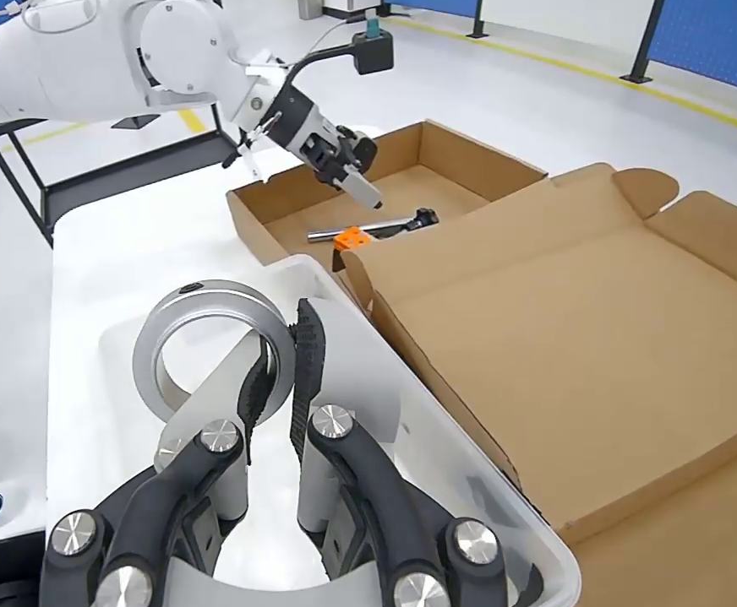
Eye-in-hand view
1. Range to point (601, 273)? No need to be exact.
41 centimeters.
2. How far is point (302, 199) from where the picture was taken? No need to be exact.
57 centimeters.
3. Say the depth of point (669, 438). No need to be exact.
29 centimeters.
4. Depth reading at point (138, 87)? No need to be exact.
36 centimeters.
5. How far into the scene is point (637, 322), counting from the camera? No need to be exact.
36 centimeters.
